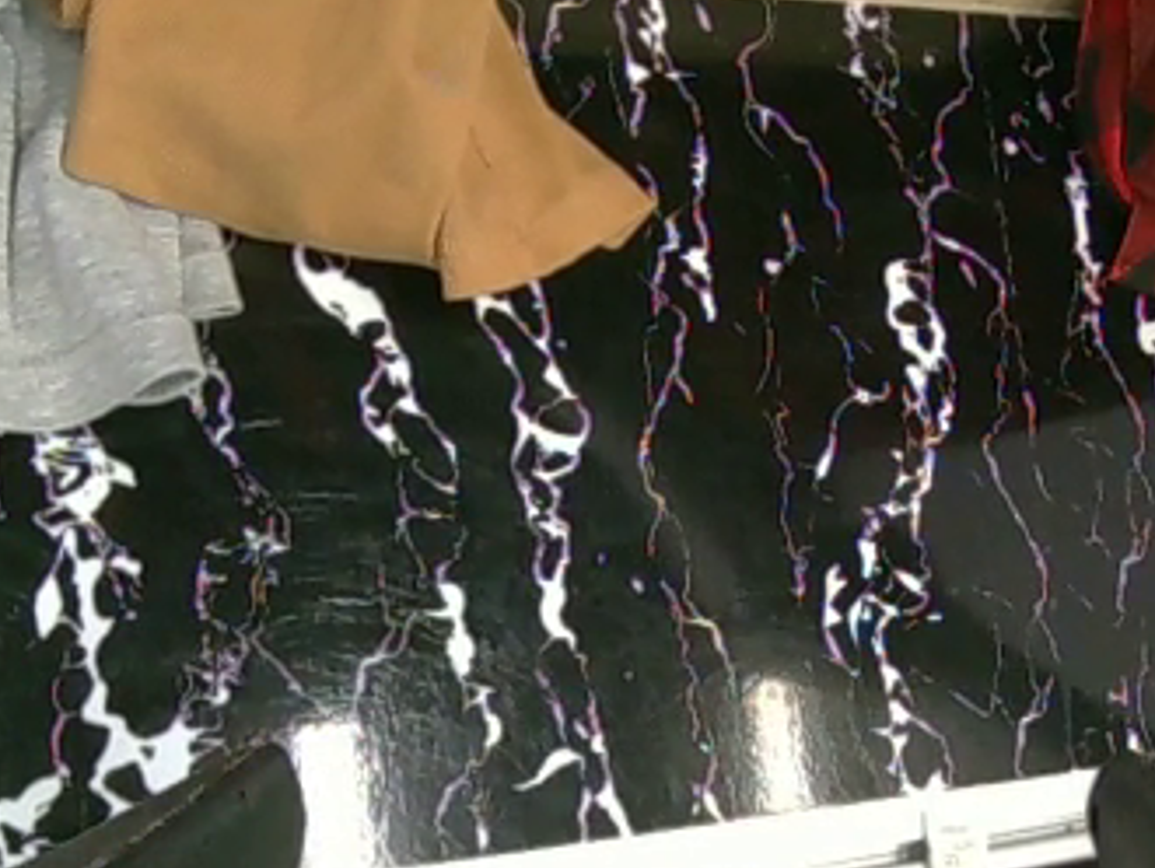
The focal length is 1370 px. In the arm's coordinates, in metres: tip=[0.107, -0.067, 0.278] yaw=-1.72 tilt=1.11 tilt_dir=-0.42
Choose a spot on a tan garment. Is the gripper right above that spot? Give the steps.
Tan garment: at (306, 75)
Spot straight below the gripper: (266, 825)
Gap right in the image ≈ -0.013 m (as if seen from straight overhead; perspective puts the point's pixel right of the landing spot)
Gap up in the image ≈ 0.199 m
Image right, in the arm's axes = (cos(yaw), sin(yaw)) = (cos(-1.72), sin(-1.72)) = (-0.149, -0.989)
Image up, in the arm's axes = (-sin(yaw), cos(yaw)) = (0.989, -0.149)
Move = gap right × image right + gap up × image up = -0.013 × (-0.149, -0.989) + 0.199 × (0.989, -0.149) = (0.199, -0.017) m
New position = tip + move = (0.107, -0.067) + (0.199, -0.017) = (0.306, -0.084) m
Distance to move = √(0.199² + (-0.017)²) = 0.200 m
Lined up (within 0.02 m)? 0.200 ≥ 0.02, so no
